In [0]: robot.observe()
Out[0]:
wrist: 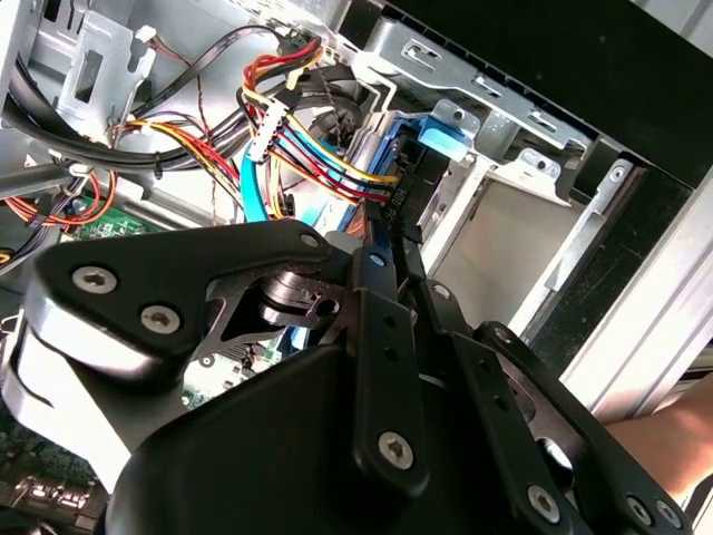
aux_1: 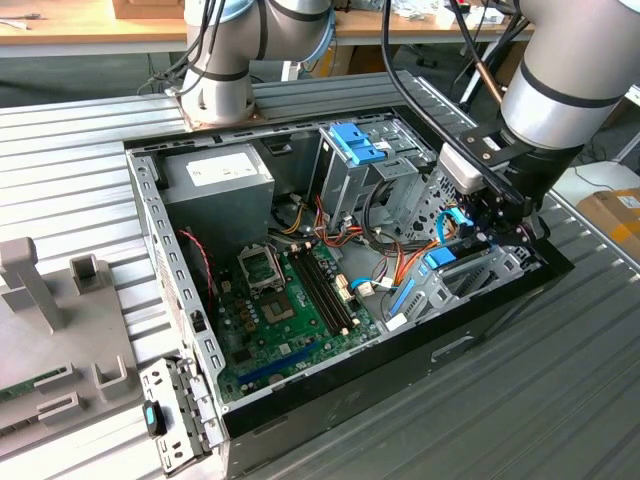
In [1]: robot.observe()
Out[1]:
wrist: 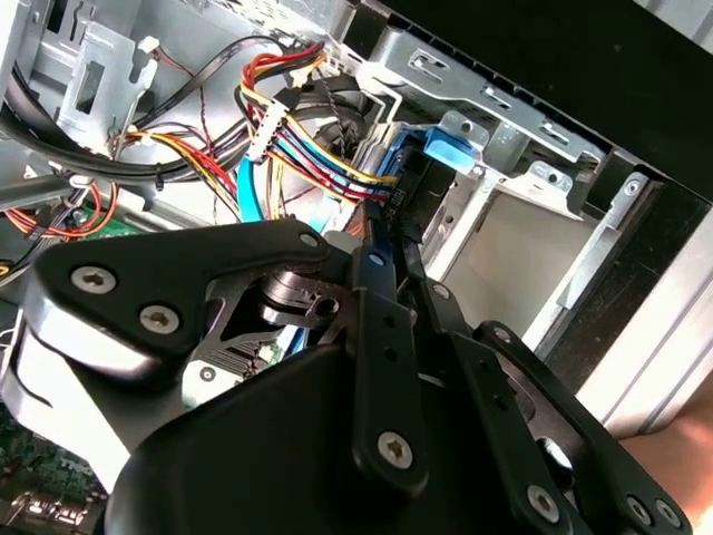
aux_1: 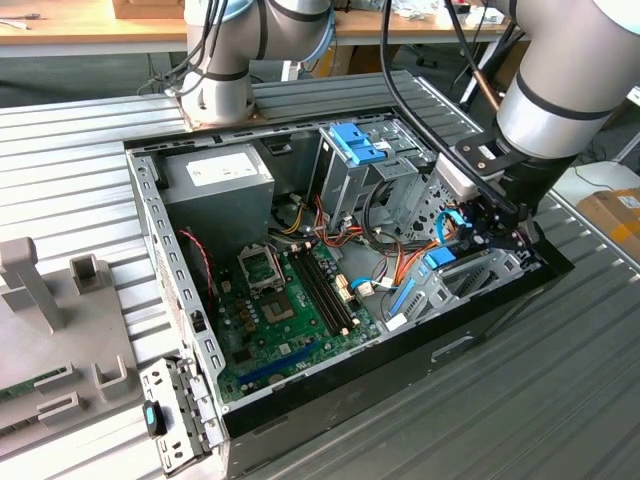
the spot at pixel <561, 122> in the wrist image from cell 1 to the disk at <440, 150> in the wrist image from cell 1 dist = 3.9 cm
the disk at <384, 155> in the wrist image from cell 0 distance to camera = 17.3 cm
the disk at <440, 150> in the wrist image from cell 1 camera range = 14.8 cm
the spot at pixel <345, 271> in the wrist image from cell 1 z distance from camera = 11.9 cm
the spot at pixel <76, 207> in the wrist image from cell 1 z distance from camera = 28.3 cm
